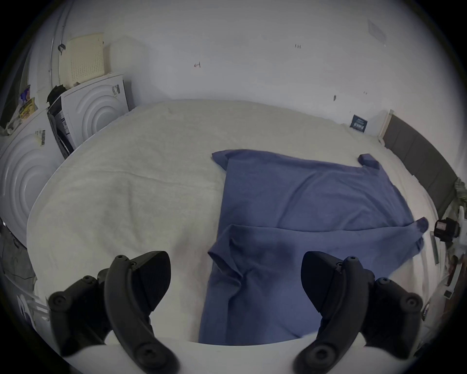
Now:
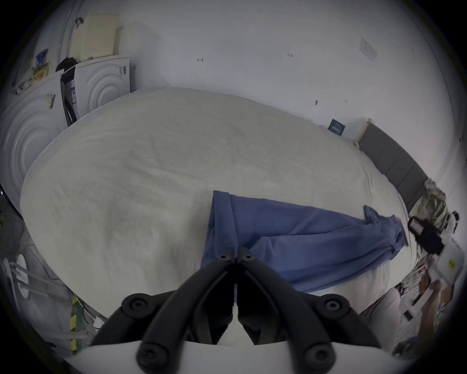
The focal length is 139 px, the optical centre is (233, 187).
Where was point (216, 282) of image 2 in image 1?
on the gripper
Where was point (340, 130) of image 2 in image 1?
[363, 126]
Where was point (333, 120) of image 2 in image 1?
[355, 116]
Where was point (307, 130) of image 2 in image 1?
[332, 135]
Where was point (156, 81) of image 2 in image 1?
[154, 95]
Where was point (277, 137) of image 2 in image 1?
[302, 157]
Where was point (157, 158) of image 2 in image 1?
[134, 227]
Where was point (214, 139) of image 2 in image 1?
[213, 181]
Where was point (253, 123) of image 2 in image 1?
[268, 138]
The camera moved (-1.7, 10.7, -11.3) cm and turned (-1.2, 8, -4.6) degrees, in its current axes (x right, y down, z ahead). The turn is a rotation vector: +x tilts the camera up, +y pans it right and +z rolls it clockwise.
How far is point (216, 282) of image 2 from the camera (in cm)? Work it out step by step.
In image 1: it moves with the camera, so can't triangulate
Estimated depth ≈ 6.4 cm
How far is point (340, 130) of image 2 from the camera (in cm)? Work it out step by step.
In image 1: (363, 126)
Lens distortion: too large to triangulate
Estimated depth ≈ 100.2 cm
